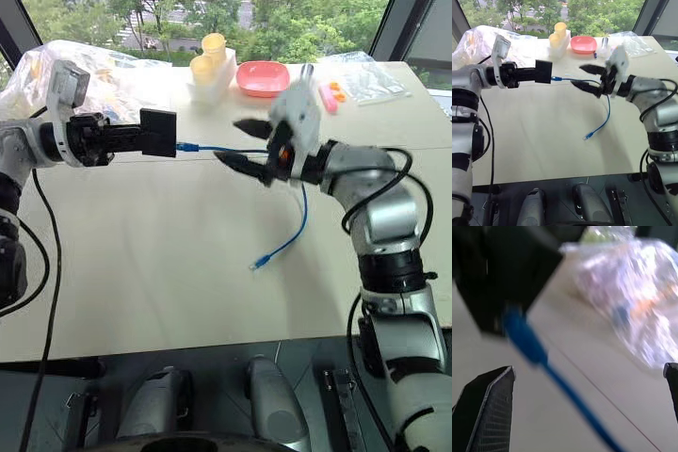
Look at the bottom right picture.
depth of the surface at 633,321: 506 mm
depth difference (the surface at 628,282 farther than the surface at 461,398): 500 mm
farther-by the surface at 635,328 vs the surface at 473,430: 429 mm
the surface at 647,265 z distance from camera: 596 mm
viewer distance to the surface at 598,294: 547 mm
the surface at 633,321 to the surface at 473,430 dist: 463 mm
